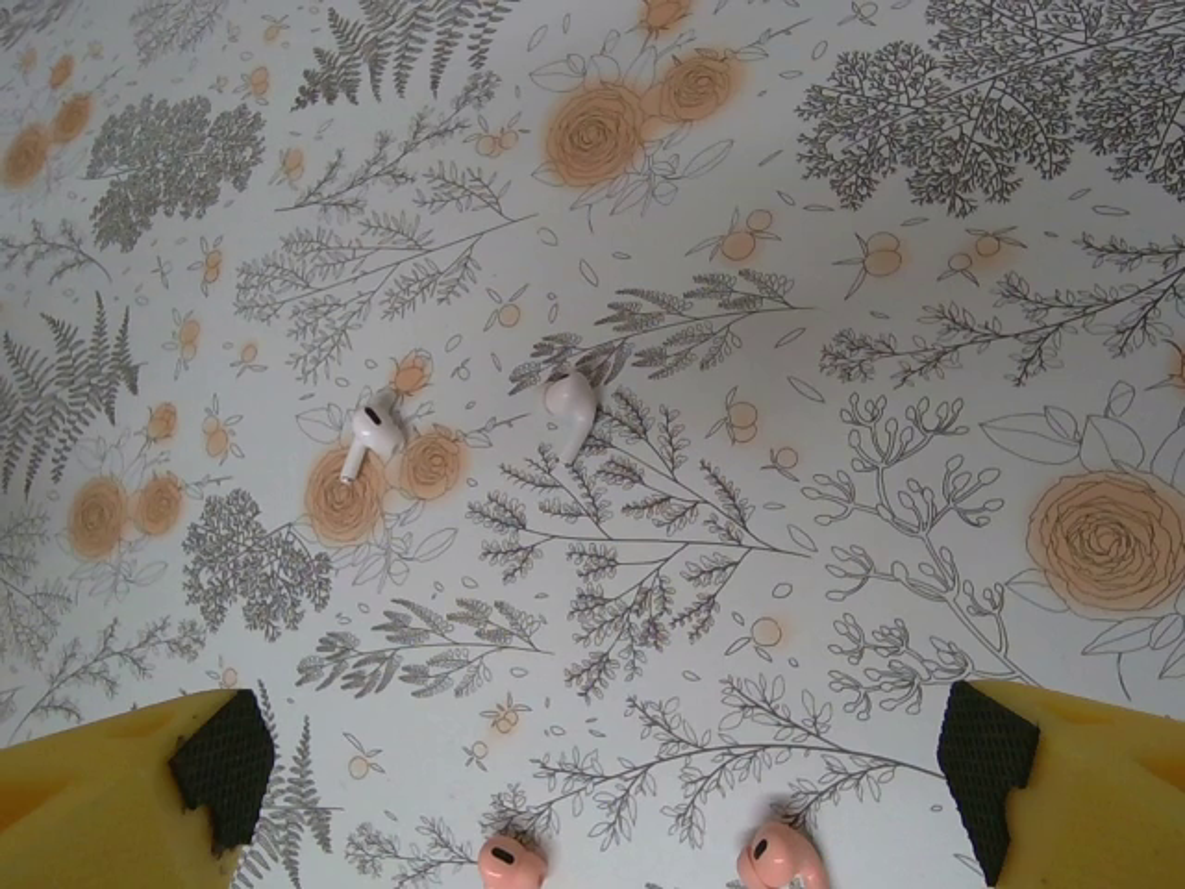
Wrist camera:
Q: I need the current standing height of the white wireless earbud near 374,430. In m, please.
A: 0.015m
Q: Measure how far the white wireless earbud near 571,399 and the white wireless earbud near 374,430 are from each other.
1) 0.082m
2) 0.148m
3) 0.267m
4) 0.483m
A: 1
